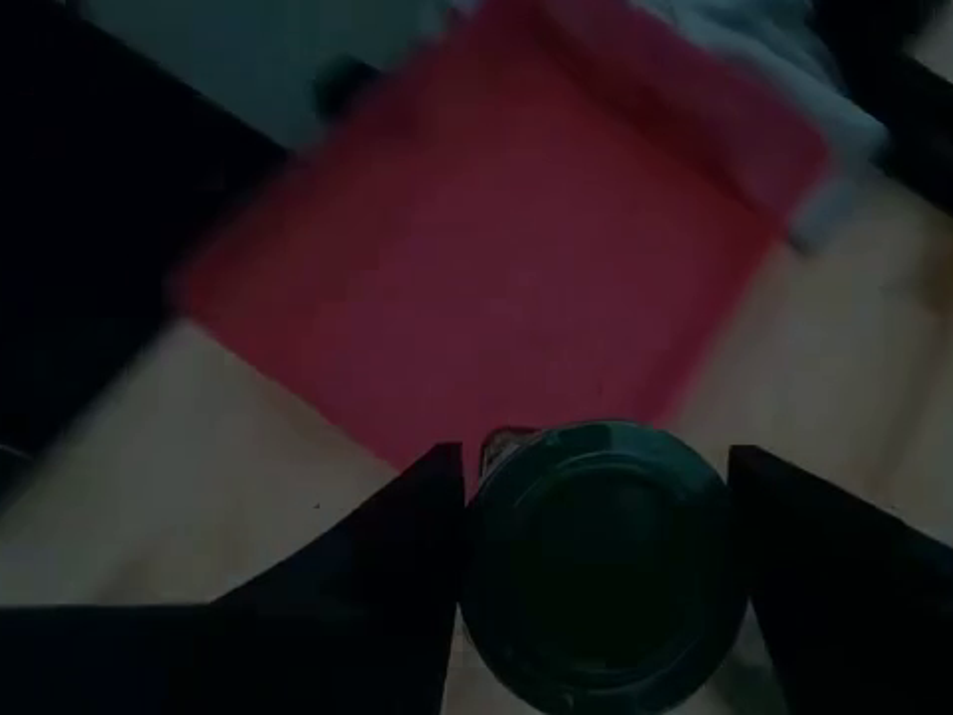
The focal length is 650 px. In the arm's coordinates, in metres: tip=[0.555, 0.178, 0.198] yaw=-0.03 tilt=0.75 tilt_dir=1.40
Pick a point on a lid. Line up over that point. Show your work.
Lid: pixel (592, 521)
Where the gripper would land: (607, 470)
Gap right in the image: about -0.005 m
Gap up in the image: about -0.010 m
Image right, in the arm's axes = (cos(yaw), sin(yaw)) = (cos(-0.03), sin(-0.03)) = (1.000, -0.030)
Image up, in the arm's axes = (-sin(yaw), cos(yaw)) = (0.030, 1.000)
Move = gap right * image right + gap up * image up = -0.005 * (1.000, -0.030) + (-0.010) * (0.030, 1.000) = (-0.005, -0.010) m
Goal = tip + move = (0.555, 0.178) + (-0.005, -0.010) = (0.550, 0.168) m
Distance to move = sqrt((-0.005)^2 + (-0.010)^2) = 0.011 m
Lined up to begin with (within 0.02 m)? 0.011 < 0.02, so yes
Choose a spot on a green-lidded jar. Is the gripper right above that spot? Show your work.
Green-lidded jar: pixel (592, 567)
Where the gripper would land: (607, 470)
Gap right in the image: about -0.005 m
Gap up in the image: about -0.016 m
Image right, in the arm's axes = (cos(yaw), sin(yaw)) = (cos(-0.03), sin(-0.03)) = (1.000, -0.030)
Image up, in the arm's axes = (-sin(yaw), cos(yaw)) = (0.030, 1.000)
Move = gap right * image right + gap up * image up = -0.005 * (1.000, -0.030) + (-0.016) * (0.030, 1.000) = (-0.005, -0.016) m
Goal = tip + move = (0.555, 0.178) + (-0.005, -0.016) = (0.550, 0.162) m
Distance to move = sqrt((-0.005)^2 + (-0.016)^2) = 0.017 m
Lined up (within 0.02 m)? 0.017 < 0.02, so yes
